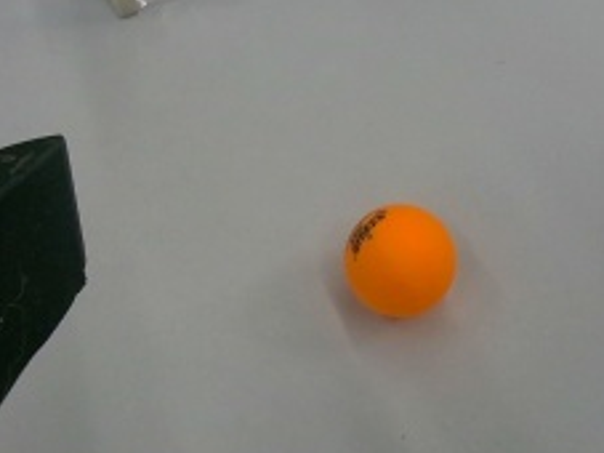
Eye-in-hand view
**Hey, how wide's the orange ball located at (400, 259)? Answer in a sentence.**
Side to side, the width of the orange ball located at (400, 259) is about 37 mm.

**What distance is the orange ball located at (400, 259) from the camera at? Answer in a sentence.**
Measured from the camera, the orange ball located at (400, 259) is 194 mm away.

